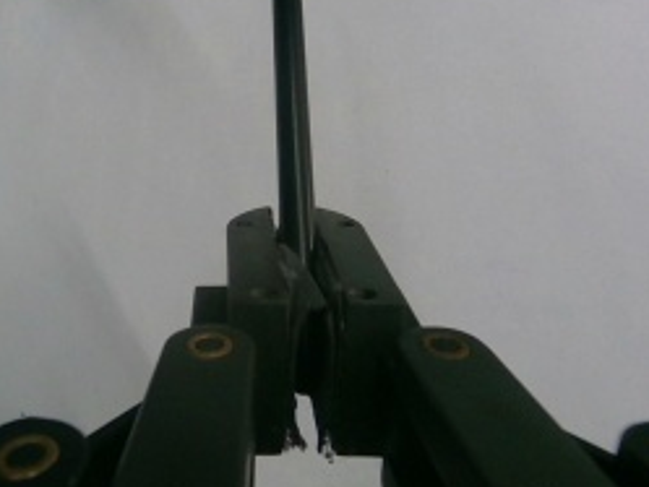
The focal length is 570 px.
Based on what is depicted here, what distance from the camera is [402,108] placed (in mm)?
239

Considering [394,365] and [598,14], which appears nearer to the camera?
[394,365]

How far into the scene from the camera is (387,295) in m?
0.082

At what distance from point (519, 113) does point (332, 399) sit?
0.706 feet

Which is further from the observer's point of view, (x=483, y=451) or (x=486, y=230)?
(x=486, y=230)

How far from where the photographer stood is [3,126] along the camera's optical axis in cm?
17.4

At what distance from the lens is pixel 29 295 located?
0.525ft

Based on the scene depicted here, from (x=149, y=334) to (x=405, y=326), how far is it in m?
0.111

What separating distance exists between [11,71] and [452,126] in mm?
173

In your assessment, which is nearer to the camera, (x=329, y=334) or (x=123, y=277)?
(x=329, y=334)

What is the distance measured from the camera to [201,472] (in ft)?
0.168

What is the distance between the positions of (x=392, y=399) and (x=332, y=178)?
142 millimetres

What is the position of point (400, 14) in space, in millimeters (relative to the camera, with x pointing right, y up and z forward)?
(33, 102, 258)

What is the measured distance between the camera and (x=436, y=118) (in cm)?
24.4

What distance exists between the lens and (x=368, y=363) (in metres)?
0.080

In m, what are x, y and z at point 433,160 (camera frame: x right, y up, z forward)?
(0.043, 0.034, 0.235)

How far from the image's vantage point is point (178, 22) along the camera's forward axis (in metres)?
0.214
